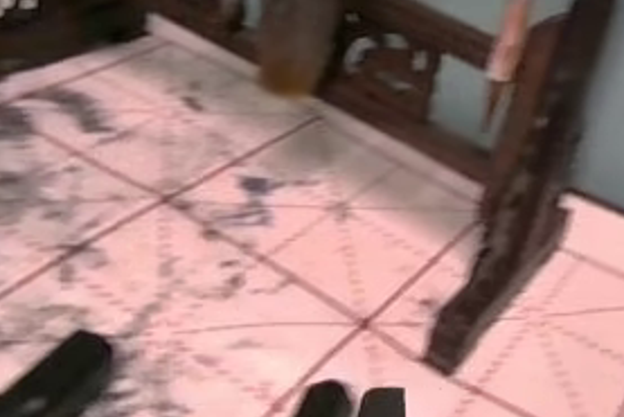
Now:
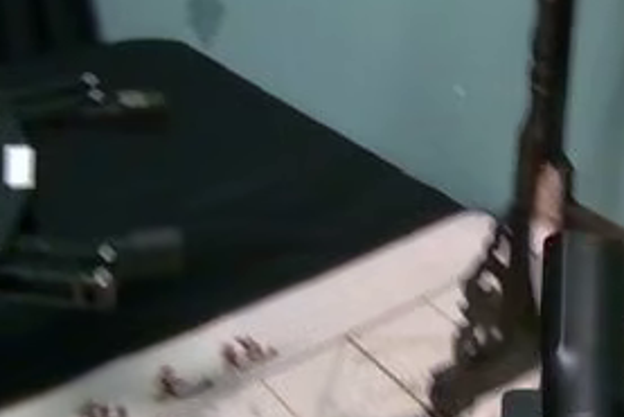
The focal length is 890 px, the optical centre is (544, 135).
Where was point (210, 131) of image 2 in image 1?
out of view
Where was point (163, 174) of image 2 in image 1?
out of view
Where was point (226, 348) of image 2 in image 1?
out of view
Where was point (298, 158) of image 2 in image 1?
out of view
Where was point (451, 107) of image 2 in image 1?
out of view
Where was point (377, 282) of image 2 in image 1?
out of view
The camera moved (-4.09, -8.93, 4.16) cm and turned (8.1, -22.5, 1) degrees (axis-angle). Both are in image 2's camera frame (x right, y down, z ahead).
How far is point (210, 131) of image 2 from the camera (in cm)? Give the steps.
Match in image 1: out of view, so can't triangulate
Depth by eye: about 66.8 cm
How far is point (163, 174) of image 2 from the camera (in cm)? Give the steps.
Match in image 1: out of view, so can't triangulate
Depth by eye: about 60.3 cm
